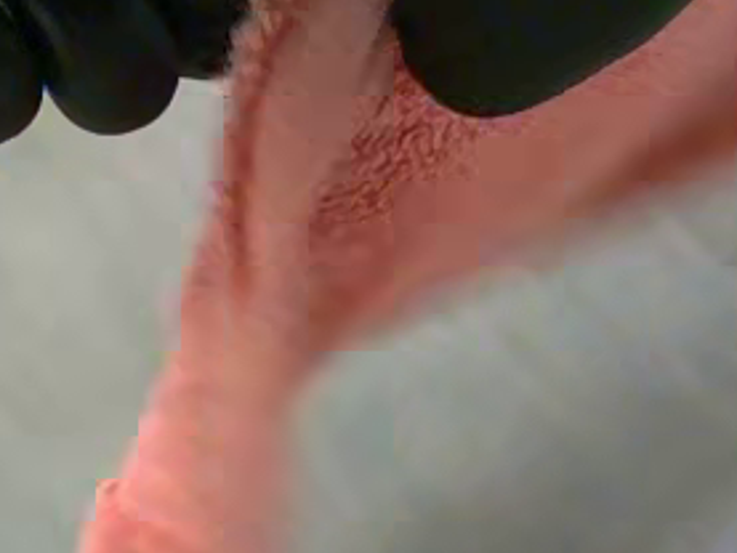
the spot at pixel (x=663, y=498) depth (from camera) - 24.1 inches
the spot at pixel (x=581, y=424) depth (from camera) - 23.8 inches
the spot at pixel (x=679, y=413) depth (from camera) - 24.3 inches
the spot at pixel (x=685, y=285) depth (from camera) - 24.4 inches
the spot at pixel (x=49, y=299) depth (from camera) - 21.7 inches
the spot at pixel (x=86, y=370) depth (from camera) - 21.8 inches
